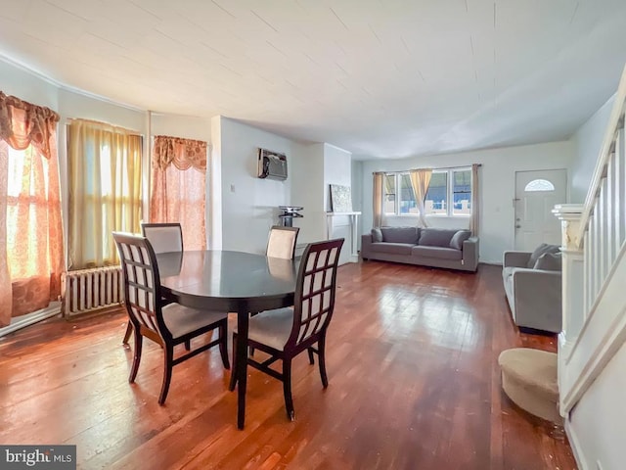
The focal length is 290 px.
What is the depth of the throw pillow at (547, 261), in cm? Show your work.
Opposite edges: (534, 266), (561, 266)
Physical span ~ 27.8 cm
Apparent span = 561 - 534 = 27 px
Distance from the camera = focal length * physical span / apparent span = 290 * 27.8 / 27 = 298.6 cm
